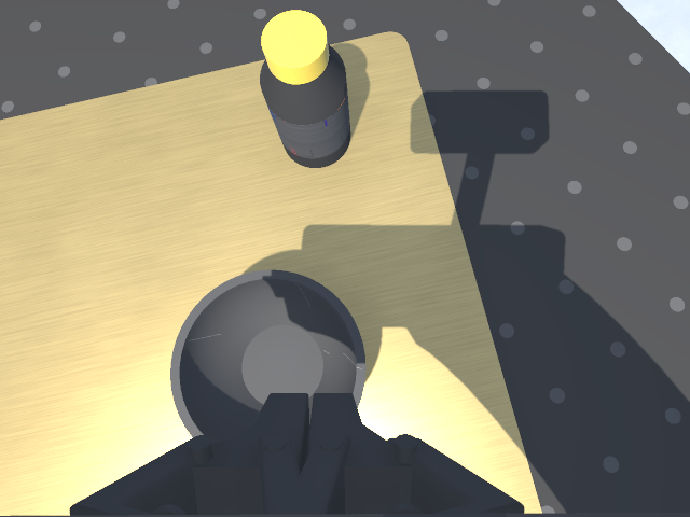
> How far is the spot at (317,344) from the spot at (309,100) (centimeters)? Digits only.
13
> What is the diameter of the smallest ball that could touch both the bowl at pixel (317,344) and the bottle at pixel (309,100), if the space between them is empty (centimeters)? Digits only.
8
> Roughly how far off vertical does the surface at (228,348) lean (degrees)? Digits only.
38
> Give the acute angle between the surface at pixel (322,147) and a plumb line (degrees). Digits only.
0
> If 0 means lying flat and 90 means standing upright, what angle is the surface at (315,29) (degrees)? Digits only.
0
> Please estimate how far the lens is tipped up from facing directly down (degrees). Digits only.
12
